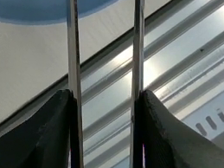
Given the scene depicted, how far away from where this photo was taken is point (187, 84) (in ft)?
0.971

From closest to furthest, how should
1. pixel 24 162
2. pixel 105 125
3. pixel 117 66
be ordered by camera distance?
1. pixel 24 162
2. pixel 117 66
3. pixel 105 125

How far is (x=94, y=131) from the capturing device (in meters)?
0.303

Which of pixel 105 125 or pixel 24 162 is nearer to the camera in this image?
pixel 24 162

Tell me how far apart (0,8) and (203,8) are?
156 millimetres

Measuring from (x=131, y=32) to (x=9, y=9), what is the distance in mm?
96

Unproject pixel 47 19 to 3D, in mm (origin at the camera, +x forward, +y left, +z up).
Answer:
(228, 45, 44)

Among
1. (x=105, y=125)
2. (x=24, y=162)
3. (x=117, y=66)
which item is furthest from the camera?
(x=105, y=125)

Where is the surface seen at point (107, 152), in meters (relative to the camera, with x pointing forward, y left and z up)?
(0.314, 0.004, -0.062)

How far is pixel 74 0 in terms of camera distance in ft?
0.759

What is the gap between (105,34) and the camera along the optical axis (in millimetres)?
265

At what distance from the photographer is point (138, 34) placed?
26.4 cm

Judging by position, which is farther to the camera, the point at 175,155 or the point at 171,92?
the point at 171,92

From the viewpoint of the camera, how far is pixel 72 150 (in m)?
0.145

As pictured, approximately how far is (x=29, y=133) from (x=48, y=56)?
0.567ft

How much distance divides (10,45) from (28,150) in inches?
7.29

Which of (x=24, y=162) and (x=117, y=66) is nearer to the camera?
(x=24, y=162)

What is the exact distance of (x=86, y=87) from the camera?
0.283 m

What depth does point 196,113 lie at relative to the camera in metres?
0.311

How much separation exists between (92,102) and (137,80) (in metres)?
0.043

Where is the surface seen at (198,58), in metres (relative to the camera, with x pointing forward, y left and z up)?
(0.287, -0.073, 0.022)

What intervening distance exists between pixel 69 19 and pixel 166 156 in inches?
6.44

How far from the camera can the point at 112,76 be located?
28.2cm
